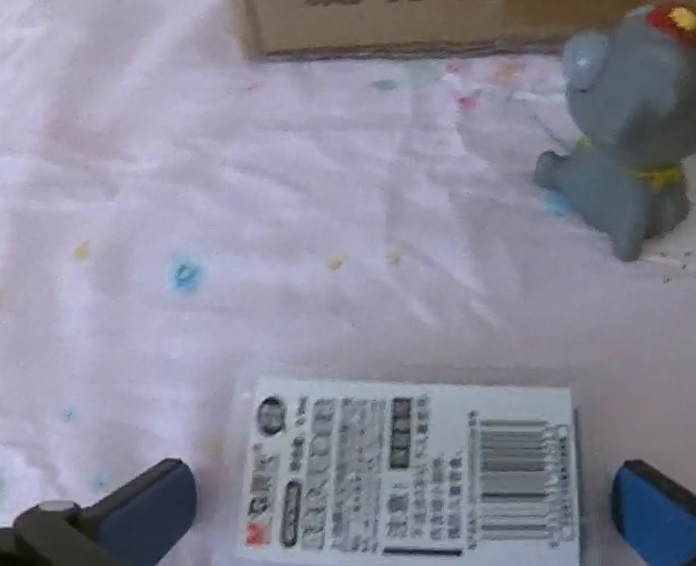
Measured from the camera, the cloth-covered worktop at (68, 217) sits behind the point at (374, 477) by 58 millimetres.
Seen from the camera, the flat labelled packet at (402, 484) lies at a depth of 139 millimetres.
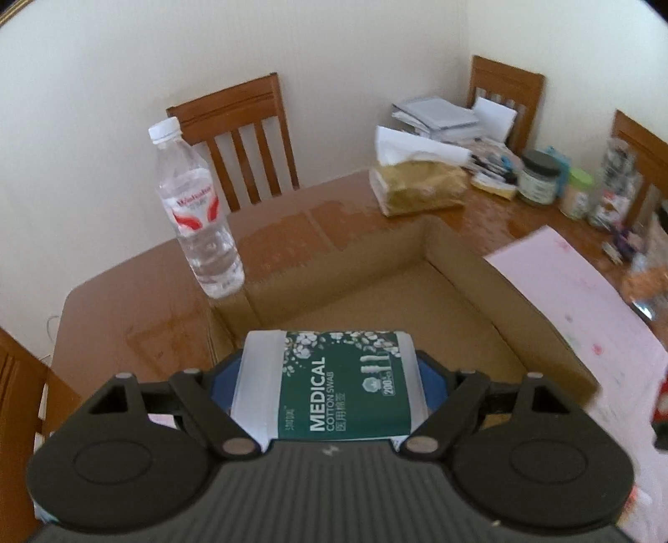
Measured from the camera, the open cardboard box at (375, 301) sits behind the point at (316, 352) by 199 millimetres.
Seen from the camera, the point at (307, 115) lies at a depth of 1060 millimetres.
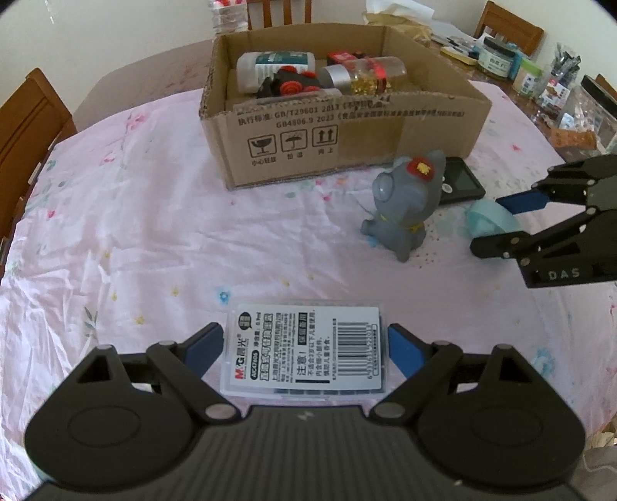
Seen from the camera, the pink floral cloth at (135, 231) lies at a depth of 215 millimetres.
